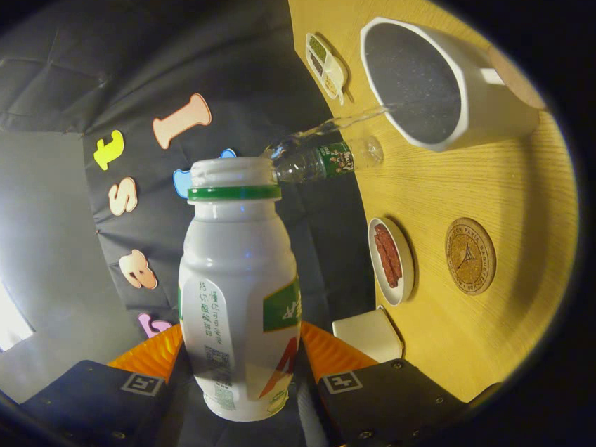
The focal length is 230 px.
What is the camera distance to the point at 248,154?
75.2 centimetres

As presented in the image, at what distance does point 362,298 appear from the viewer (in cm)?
80.4

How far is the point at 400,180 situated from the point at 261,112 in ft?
1.913

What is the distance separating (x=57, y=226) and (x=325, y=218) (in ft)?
5.115

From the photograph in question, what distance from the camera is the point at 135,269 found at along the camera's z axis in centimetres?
94.2

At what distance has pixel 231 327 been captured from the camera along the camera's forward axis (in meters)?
0.077

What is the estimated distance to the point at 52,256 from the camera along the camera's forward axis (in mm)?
850

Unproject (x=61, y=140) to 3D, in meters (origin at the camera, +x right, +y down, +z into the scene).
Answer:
(-1.301, -0.588, 0.699)

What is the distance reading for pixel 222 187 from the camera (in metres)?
0.078

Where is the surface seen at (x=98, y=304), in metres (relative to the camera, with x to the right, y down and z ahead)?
(-1.338, 0.662, 1.054)

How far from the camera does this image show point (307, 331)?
4.56 inches

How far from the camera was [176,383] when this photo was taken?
0.203ft

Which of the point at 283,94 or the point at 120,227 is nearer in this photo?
the point at 283,94

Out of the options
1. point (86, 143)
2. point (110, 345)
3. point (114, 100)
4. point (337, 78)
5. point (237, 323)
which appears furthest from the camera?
point (110, 345)

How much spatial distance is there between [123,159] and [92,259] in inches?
30.74

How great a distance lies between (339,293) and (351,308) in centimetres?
9.2

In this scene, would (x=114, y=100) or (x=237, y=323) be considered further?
(x=114, y=100)

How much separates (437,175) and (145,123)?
1023 mm

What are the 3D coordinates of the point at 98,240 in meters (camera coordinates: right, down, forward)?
(-1.095, 0.107, 0.930)

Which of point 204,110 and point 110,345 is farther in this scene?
point 110,345

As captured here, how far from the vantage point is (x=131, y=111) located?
2.299ft

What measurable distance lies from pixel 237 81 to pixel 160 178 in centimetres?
54.7

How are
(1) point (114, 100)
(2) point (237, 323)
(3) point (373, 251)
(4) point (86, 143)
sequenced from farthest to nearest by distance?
1. (4) point (86, 143)
2. (1) point (114, 100)
3. (3) point (373, 251)
4. (2) point (237, 323)
